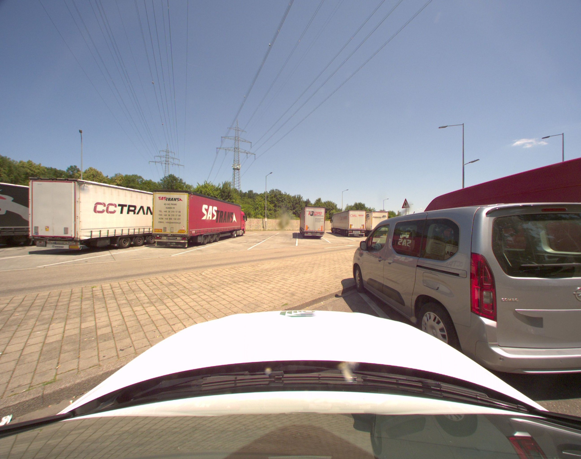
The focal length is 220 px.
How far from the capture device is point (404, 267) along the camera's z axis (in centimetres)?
311

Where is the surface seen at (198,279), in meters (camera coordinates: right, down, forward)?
(-2.58, 1.36, 5.82)

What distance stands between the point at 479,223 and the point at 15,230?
2276 cm

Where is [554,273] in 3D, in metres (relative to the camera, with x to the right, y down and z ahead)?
(2.32, 0.40, 1.93)

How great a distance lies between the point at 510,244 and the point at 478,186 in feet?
12.0

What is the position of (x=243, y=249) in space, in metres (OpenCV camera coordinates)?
(-3.71, 1.51, 15.90)

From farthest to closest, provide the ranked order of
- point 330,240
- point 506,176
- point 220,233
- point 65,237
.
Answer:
point 330,240 → point 220,233 → point 65,237 → point 506,176

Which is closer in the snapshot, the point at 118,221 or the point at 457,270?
the point at 457,270

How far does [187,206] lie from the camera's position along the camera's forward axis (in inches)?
587

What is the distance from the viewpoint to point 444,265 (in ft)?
7.68

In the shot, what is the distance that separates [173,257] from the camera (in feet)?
37.5

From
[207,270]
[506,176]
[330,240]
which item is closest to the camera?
[506,176]

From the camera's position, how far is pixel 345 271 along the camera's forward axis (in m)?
7.13

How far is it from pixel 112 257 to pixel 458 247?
1462cm

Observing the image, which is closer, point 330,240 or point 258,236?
point 330,240

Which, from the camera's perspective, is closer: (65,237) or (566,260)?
(566,260)

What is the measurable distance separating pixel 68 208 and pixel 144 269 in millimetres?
7472

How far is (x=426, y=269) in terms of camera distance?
8.68 ft

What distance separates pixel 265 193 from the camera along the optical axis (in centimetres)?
5674

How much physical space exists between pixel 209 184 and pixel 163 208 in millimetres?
31208

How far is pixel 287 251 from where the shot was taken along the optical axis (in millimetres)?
14305

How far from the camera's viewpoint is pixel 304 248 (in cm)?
1599

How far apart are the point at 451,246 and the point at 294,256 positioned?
922 centimetres
